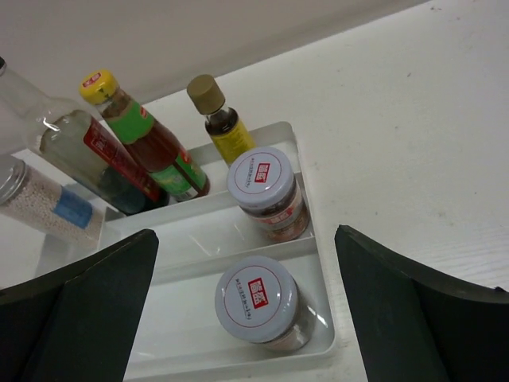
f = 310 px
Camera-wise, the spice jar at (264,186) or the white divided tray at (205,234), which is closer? The spice jar
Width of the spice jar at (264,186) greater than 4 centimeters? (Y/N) Y
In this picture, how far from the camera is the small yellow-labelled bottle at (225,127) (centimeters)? 31.2 centimeters
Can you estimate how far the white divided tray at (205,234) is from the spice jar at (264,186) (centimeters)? 14.2 centimeters
